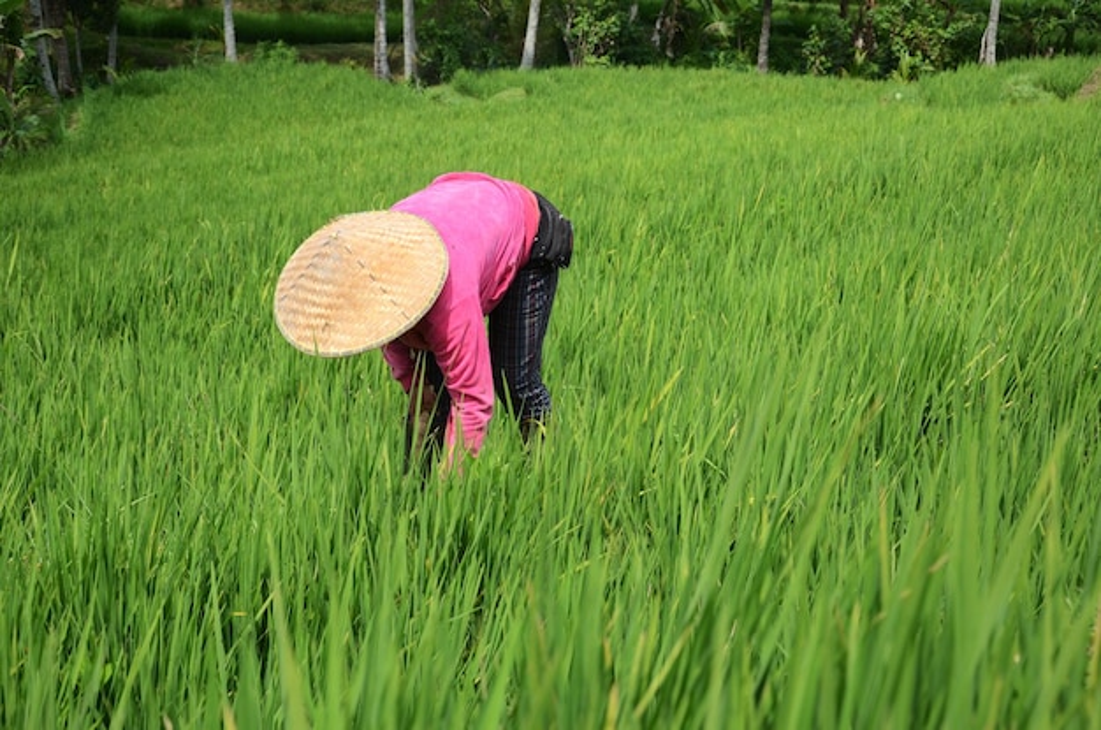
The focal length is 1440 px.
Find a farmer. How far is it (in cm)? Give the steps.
Pixel: (440, 303)
Edge pixels: (289, 261), (546, 331)
Apparent size = √((546 - 289)² + (331 - 261)²) = 266 px
Actual size ≈ 64.5 cm
Depth = focal length × actual size / apparent size = 1440 × 64.5 / 266 = 349.2 cm
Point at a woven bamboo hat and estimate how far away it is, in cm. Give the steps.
Pixel: (359, 282)
Edge pixels: (280, 329), (438, 236)
Apparent size = √((438 - 280)² + (329 - 236)²) = 183 px
Actual size ≈ 42.1 cm
Depth = focal length × actual size / apparent size = 1440 × 42.1 / 183 = 331.3 cm
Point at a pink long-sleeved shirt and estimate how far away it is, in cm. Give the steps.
Pixel: (466, 289)
Edge pixels: (449, 444), (481, 173)
Apparent size = √((481 - 449)² + (444 - 173)²) = 273 px
Actual size ≈ 68.4 cm
Depth = focal length × actual size / apparent size = 1440 × 68.4 / 273 = 360.8 cm
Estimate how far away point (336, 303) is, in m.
3.287
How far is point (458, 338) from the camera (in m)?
3.443
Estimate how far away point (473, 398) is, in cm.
351.0
